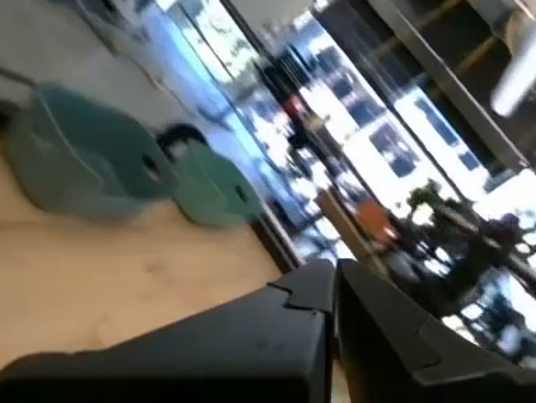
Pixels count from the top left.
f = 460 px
- In which lateral direction, left or right, does the teal bin located at (73, 177) sit relative to the gripper?
- left
- Distance the end effector must still advance to come level with the teal bin located at (73, 177) (millimeters)?
- about 230 mm
